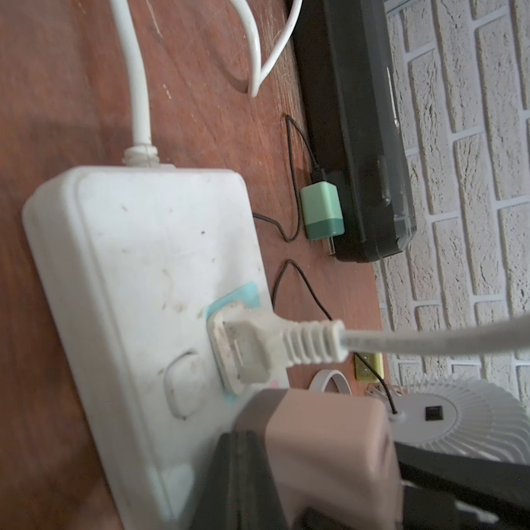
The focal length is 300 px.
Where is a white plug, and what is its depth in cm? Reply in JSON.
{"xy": [259, 343], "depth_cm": 9.6}
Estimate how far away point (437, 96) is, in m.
0.515
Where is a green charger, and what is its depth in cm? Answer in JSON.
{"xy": [321, 201], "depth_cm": 25.9}
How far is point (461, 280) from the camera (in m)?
0.546
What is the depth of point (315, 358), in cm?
9.1
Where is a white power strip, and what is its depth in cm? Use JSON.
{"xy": [144, 240], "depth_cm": 8.2}
